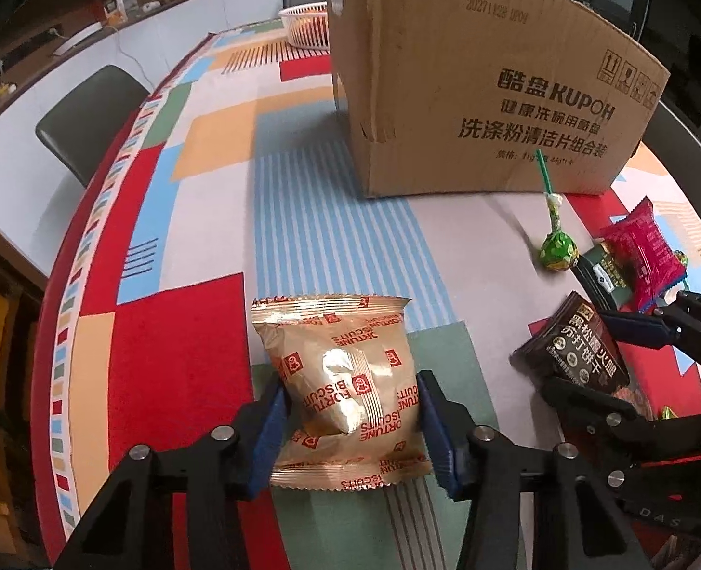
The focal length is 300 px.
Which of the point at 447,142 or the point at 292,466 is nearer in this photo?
the point at 292,466

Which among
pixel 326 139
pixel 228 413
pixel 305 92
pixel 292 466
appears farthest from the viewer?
pixel 305 92

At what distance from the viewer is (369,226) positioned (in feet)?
0.572

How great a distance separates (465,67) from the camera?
0.103 meters

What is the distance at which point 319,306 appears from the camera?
116 millimetres

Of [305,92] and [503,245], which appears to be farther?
[305,92]

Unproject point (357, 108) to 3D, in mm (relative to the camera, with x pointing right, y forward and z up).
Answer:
(4, 140, 96)

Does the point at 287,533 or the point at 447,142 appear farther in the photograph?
the point at 447,142

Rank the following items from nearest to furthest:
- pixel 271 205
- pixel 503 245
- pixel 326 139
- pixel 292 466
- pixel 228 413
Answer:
pixel 292 466 → pixel 228 413 → pixel 503 245 → pixel 271 205 → pixel 326 139

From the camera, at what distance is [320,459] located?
8.5 centimetres

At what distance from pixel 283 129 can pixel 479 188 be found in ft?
0.573

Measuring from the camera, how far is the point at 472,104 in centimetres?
12.3

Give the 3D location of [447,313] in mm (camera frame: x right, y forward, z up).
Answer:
(50, 146, -14)

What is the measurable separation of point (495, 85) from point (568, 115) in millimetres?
61

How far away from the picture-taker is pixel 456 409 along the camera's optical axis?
87 mm

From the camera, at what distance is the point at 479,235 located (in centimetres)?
17.0

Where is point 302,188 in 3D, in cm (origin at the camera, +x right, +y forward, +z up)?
(-3.2, 19.3, 6.6)

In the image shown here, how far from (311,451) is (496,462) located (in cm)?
5.7

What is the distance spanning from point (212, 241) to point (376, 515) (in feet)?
0.582

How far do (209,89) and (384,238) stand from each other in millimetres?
361

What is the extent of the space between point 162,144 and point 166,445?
0.959ft

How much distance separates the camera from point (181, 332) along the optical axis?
0.144 meters

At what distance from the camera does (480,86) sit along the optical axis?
0.367 ft
